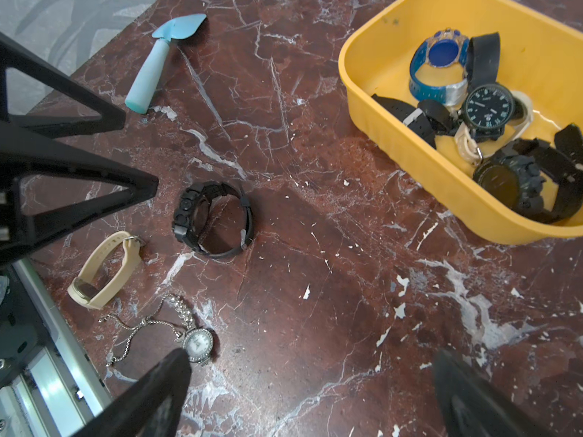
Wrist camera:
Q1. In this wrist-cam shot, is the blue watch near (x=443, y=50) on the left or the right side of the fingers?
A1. Right!

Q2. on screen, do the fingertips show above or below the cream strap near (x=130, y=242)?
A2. The fingertips appear below the cream strap near (x=130, y=242) in the image.

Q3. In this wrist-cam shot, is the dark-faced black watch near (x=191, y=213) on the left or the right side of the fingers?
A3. Left!

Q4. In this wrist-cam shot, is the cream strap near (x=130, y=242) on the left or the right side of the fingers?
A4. Left!

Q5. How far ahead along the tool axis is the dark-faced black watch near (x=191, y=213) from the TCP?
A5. That'd be 14.3 cm.

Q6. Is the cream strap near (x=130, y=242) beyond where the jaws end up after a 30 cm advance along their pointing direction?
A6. Nope.

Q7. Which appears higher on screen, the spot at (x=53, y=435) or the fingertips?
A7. In the picture, the fingertips appear higher than the spot at (x=53, y=435).

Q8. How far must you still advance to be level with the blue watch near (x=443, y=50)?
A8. Still 26.1 cm.

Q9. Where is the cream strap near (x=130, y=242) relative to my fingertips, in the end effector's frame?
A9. Go 19.0 cm left, 4.9 cm down and 15.9 cm forward.

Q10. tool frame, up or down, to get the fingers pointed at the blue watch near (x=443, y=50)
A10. To aim directly at the blue watch near (x=443, y=50), the end effector must shift, in its own frame, up.

